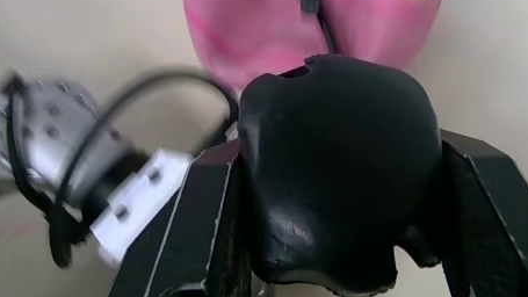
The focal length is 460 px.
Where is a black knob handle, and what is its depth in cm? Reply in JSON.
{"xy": [334, 179], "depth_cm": 7.4}
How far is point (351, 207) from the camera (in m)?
0.072
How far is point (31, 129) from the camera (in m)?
0.238
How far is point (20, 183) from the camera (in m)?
0.231
